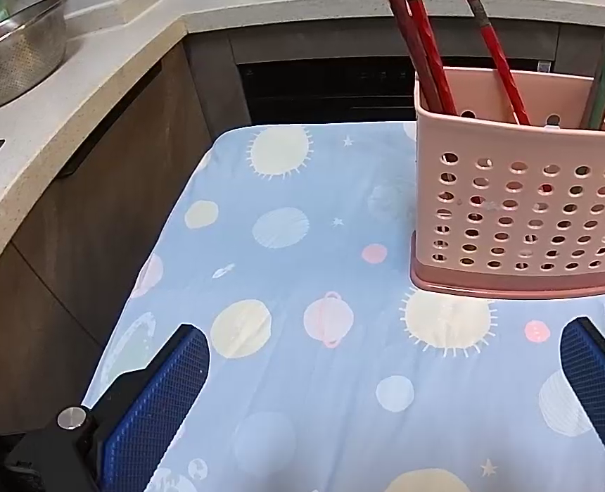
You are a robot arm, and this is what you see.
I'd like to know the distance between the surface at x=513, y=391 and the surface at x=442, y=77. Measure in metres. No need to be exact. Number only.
0.20
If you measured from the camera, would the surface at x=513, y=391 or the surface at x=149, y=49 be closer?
surface at x=513, y=391
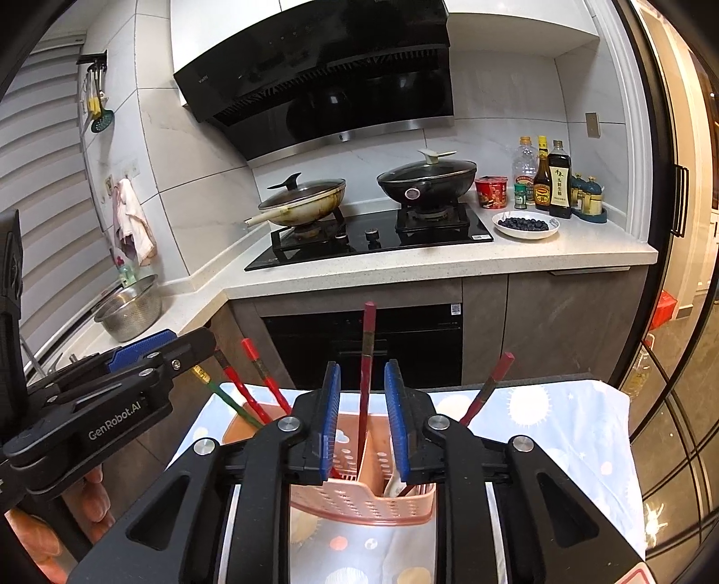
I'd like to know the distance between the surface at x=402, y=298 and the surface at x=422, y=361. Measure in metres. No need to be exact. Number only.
0.23
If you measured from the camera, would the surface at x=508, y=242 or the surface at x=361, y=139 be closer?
surface at x=508, y=242
